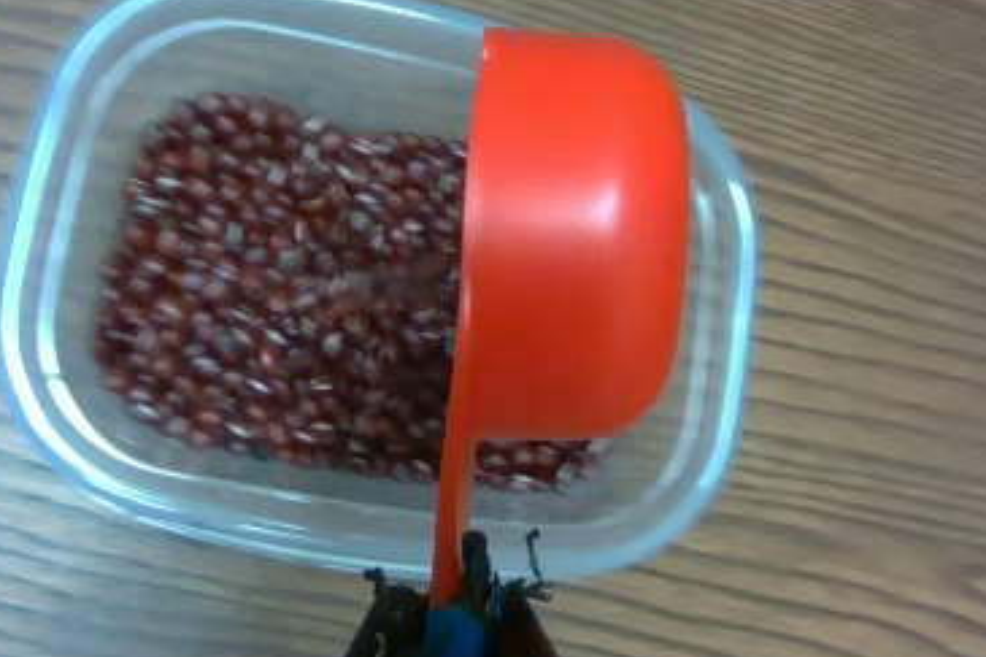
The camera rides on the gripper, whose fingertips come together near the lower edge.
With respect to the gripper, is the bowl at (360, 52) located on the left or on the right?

left

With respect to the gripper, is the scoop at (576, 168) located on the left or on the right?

right

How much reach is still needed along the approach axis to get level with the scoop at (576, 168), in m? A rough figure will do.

0.04 meters

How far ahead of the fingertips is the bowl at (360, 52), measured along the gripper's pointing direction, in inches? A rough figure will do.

5 inches

